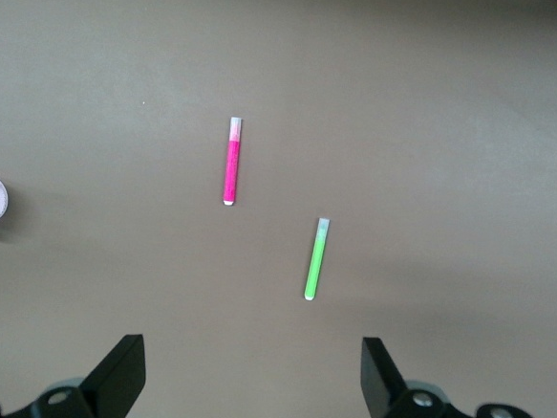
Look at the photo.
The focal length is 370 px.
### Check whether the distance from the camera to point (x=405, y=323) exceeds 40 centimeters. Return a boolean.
True

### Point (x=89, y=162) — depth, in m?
0.581 meters

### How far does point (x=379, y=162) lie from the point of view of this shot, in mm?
568 millimeters

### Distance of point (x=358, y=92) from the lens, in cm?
55.7 centimeters

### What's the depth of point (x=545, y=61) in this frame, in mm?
544 millimeters

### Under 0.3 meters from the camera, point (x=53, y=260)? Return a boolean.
False

